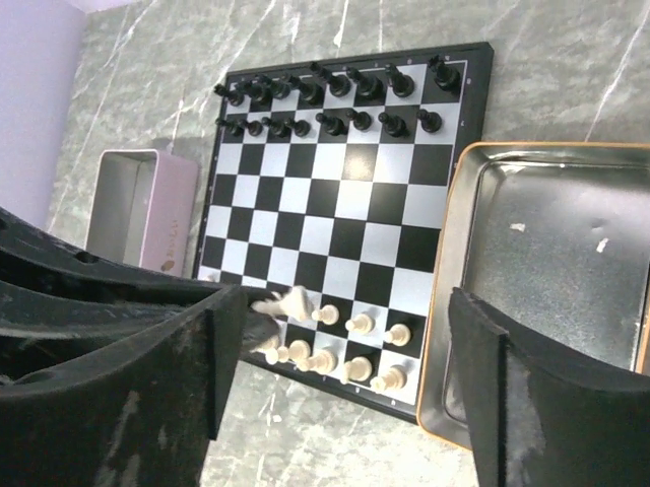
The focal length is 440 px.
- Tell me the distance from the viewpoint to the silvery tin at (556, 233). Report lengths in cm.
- 28.2 centimetres
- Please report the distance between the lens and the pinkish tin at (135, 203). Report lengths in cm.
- 57.4 centimetres
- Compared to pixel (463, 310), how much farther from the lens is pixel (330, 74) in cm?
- 23.5 centimetres
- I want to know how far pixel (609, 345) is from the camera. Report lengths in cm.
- 25.6 centimetres
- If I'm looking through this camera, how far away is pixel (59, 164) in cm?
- 71.0 centimetres
